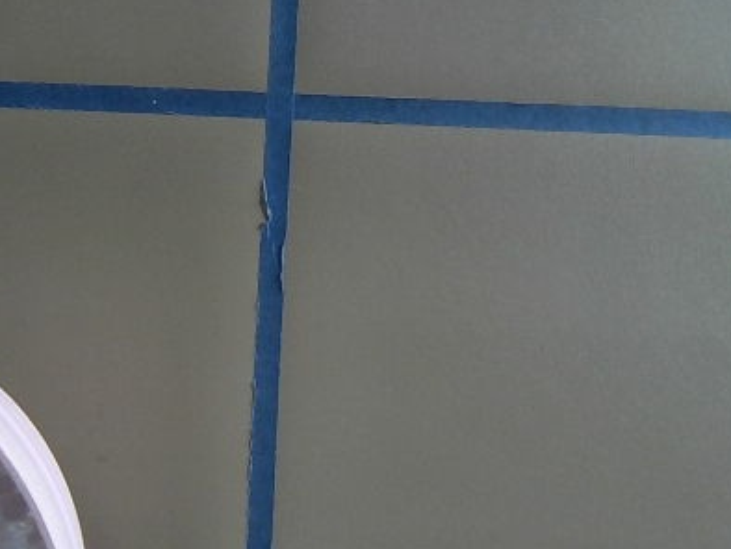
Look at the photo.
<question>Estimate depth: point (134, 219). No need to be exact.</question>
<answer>Approx. 32 cm.</answer>
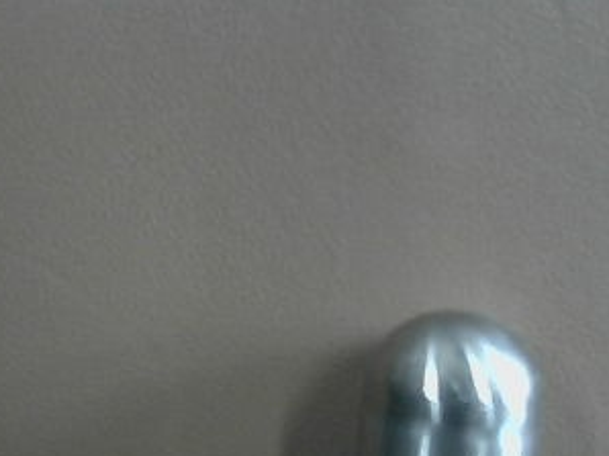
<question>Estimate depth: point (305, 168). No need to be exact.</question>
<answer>Approx. 14 cm.</answer>
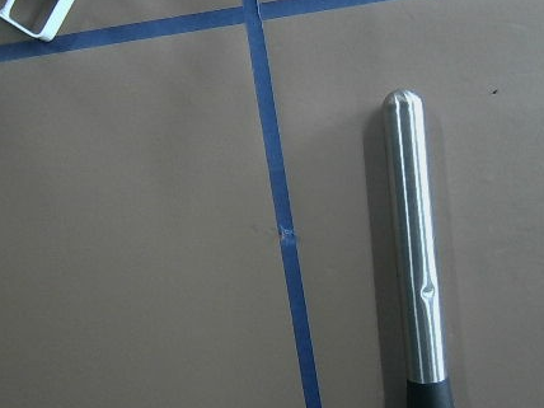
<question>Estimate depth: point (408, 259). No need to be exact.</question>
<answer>Approx. 34 cm.</answer>
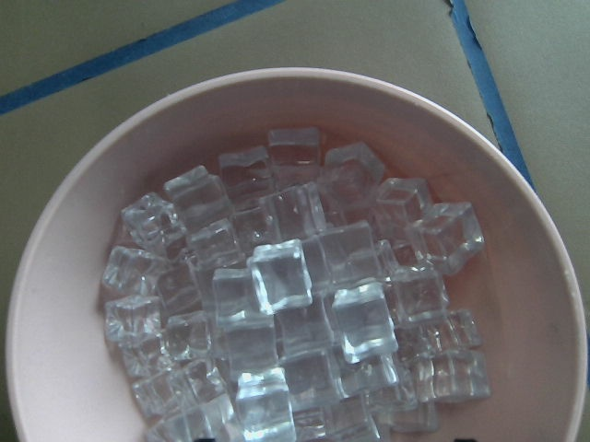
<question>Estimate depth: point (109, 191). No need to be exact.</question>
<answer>Approx. 17 cm.</answer>
